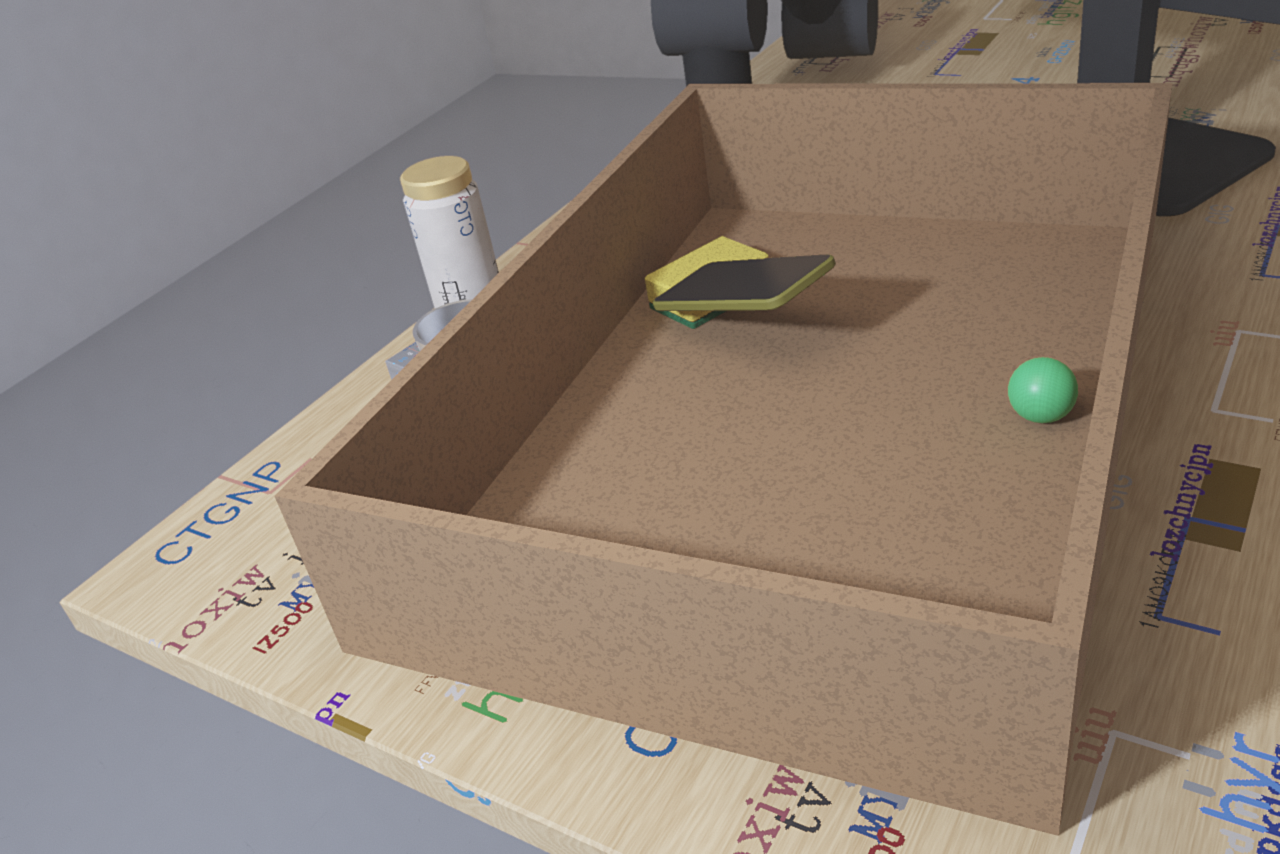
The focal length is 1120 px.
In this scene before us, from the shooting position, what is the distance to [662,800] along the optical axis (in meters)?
0.545

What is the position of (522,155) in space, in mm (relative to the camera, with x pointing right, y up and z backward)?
(-370, 855, -3529)

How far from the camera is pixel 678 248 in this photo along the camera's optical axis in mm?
1014

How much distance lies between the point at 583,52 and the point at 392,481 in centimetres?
362.3

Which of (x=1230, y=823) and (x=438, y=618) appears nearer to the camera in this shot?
(x=1230, y=823)

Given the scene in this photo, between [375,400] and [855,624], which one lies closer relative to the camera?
[855,624]

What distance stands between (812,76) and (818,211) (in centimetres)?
37.7

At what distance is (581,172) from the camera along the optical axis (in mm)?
3345

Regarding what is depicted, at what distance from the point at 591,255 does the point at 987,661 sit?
500mm

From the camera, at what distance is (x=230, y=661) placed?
2.197 ft

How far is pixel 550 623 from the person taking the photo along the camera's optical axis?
1.837 feet

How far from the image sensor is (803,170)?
1011 millimetres

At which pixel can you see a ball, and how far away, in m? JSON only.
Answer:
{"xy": [1043, 390], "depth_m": 0.706}

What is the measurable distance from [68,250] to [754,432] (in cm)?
262.4

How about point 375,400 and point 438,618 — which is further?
point 375,400

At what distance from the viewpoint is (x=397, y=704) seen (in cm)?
62.2

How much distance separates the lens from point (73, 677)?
1.892 m

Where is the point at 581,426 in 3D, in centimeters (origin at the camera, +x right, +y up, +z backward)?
(-4.2, 0.0, -80.9)

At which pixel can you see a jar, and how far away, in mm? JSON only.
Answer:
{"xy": [449, 228], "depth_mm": 886}
